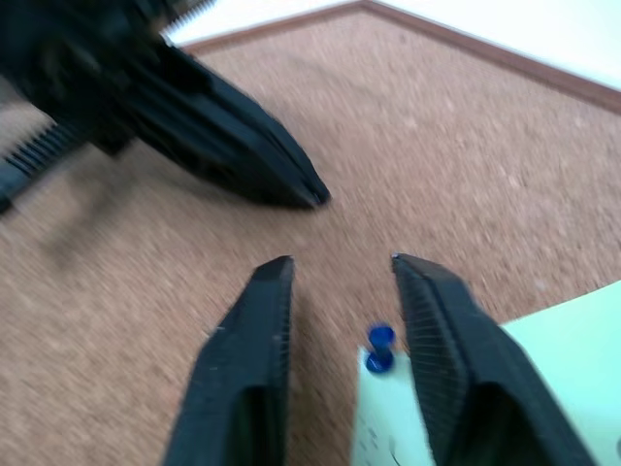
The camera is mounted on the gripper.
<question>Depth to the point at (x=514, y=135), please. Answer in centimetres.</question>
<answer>16.8 cm</answer>
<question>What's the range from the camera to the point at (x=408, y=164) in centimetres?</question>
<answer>15.6 cm</answer>
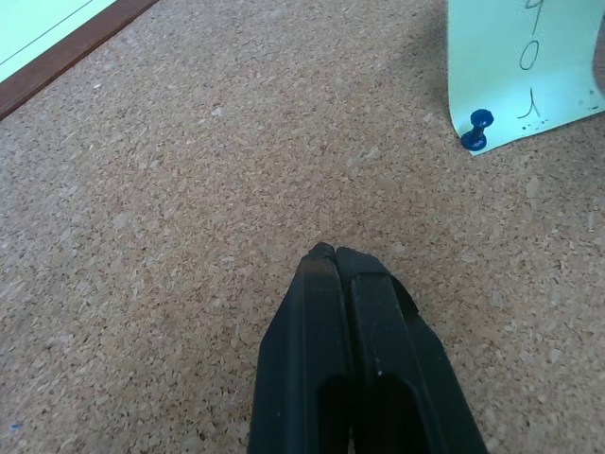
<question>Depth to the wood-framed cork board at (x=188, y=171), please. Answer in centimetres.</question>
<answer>13.0 cm</answer>
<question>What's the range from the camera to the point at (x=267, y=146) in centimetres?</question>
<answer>13.2 cm</answer>
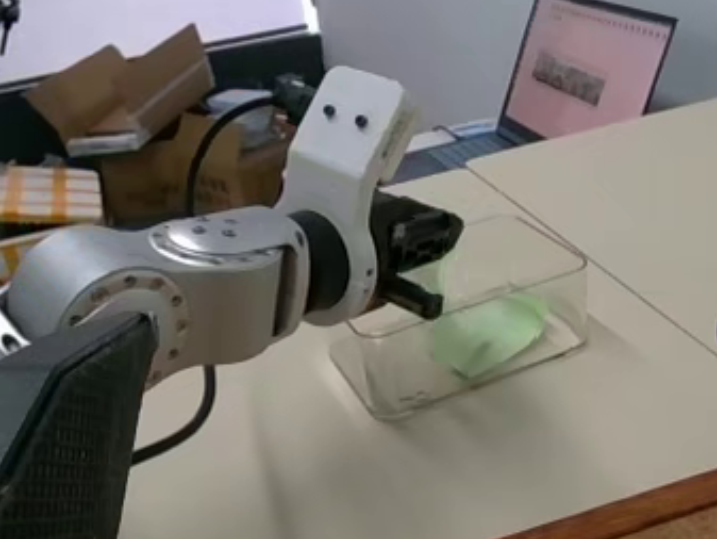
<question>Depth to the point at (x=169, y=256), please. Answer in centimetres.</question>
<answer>30.7 cm</answer>
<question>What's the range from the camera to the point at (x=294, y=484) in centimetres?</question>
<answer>42.6 cm</answer>
